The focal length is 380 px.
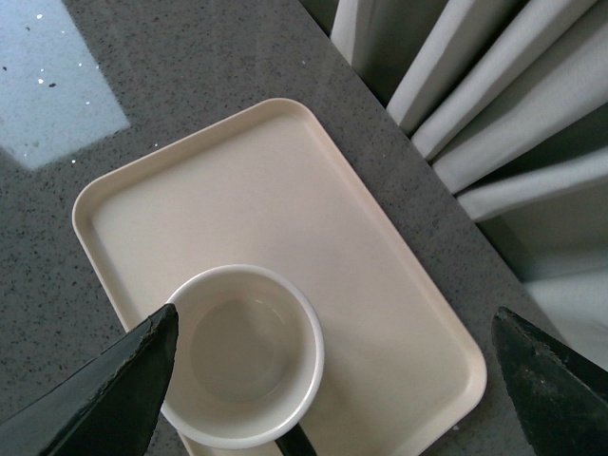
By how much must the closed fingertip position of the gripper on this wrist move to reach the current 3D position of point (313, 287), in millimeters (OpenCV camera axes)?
(-1, 22, 209)

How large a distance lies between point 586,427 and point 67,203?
341 millimetres

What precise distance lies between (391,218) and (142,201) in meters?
0.21

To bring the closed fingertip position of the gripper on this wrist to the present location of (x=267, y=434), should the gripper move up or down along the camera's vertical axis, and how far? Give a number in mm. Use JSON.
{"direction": "down", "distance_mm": 82}

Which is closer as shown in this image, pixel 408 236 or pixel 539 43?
pixel 539 43

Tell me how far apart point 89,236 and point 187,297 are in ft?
0.43

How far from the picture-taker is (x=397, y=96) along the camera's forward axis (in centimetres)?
35.5

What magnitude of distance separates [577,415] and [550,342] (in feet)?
0.05

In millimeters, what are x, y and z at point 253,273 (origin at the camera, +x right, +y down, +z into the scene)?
(-30, 24, 220)

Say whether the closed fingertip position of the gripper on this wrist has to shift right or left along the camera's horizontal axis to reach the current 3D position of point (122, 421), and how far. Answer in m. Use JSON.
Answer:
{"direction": "left", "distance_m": 0.044}

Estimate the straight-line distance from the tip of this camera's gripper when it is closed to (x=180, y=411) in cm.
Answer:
14.7

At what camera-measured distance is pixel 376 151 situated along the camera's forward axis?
36.0cm

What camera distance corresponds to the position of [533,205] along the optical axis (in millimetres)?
294

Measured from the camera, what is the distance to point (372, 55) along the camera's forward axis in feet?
1.23

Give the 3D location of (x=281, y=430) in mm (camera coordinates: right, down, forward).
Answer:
(-12, 103, 195)

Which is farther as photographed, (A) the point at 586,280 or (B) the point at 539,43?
(A) the point at 586,280

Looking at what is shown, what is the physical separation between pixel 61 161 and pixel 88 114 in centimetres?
5.0

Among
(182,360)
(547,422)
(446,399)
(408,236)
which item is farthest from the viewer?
(408,236)

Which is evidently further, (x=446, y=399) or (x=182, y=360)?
(x=446, y=399)

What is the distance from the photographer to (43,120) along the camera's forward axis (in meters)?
0.32

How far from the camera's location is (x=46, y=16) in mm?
353

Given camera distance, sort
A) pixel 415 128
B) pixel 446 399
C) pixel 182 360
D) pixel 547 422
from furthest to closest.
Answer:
1. pixel 415 128
2. pixel 446 399
3. pixel 182 360
4. pixel 547 422

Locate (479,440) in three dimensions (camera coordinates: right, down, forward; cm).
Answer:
(13.7, 16.2, 29.3)

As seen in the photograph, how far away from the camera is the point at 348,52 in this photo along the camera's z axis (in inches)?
14.99

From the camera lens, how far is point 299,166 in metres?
0.34

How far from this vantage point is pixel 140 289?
289 millimetres

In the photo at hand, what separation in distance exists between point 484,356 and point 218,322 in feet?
0.72
